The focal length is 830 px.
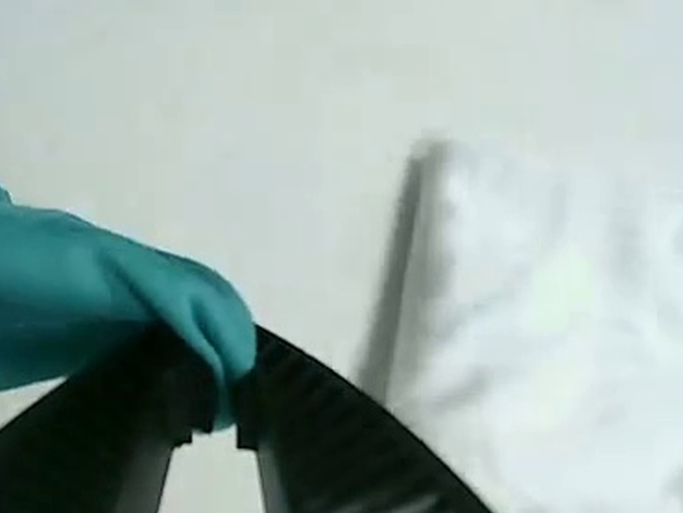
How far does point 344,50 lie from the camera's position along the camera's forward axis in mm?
338

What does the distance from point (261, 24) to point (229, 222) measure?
0.085 m

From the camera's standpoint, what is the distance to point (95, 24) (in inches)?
12.23

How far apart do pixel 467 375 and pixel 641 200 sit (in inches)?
4.40

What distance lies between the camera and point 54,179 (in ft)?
0.954

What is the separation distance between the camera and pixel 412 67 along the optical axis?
0.344 metres

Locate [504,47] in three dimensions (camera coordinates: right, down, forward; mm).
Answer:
(69, -89, 359)

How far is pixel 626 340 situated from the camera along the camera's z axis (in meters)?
0.313

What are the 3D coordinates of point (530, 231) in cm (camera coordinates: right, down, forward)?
(7.0, -1.0, 31.9)

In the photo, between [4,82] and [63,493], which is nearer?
[63,493]

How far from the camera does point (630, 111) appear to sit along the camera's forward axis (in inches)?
14.46

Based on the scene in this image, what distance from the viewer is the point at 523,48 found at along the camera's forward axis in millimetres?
362

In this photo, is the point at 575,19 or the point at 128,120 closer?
the point at 128,120

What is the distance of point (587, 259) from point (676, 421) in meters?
0.064

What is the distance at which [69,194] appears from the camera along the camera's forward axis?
0.291m

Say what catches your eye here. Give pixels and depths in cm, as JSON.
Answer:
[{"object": "white shirt", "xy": [578, 316], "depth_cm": 31.1}]

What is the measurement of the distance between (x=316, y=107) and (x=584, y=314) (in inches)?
4.96
